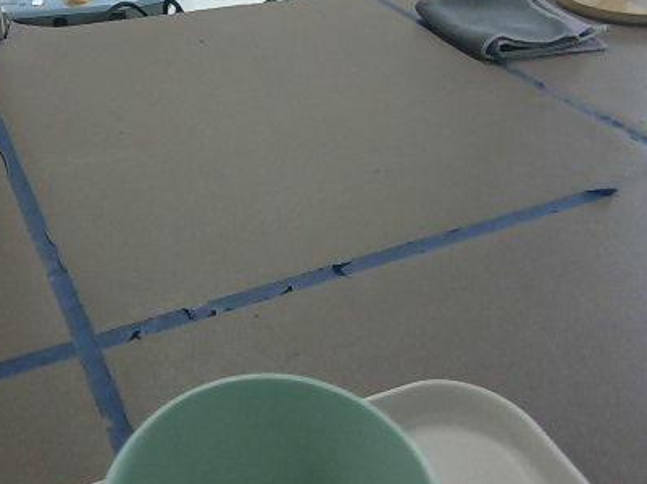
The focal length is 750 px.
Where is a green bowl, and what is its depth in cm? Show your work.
Position in the image: (249, 449)
Edge pixels: (121, 450), (415, 450)
Span in pixels = 415 − 121 = 294 px
True span ≈ 7.6 cm
Distance from the camera = focal length × true span ÷ span in pixels = 750 × 7.6 ÷ 294 = 19.4 cm
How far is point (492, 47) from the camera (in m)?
0.626
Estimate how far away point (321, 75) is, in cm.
59.3
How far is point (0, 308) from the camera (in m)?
0.343
